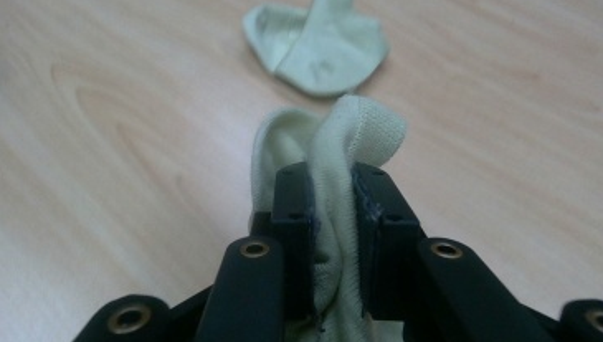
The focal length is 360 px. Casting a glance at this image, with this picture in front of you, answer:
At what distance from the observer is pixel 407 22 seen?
0.281m

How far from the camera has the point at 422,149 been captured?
0.209 m

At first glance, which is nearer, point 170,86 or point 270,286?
point 270,286

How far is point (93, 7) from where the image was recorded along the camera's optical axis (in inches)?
9.92

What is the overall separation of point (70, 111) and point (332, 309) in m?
0.189

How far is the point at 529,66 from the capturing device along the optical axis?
10.42 inches

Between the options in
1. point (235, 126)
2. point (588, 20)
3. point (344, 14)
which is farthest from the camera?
point (588, 20)

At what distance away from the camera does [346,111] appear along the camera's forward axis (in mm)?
106

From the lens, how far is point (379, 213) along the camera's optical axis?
79 mm

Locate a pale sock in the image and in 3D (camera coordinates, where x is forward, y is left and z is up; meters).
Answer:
[332,146], at (0.102, -0.009, 0.007)

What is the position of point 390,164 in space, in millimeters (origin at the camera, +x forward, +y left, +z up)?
(200, -49, 4)

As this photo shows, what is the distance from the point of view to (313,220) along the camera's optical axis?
0.269ft

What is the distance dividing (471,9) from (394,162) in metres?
0.186

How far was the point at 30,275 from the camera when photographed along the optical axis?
0.481 feet

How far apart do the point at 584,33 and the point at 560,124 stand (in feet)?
0.394

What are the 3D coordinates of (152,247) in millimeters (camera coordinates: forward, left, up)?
(160, 67, -34)

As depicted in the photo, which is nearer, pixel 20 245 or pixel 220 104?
pixel 20 245

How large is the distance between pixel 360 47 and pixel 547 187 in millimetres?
138
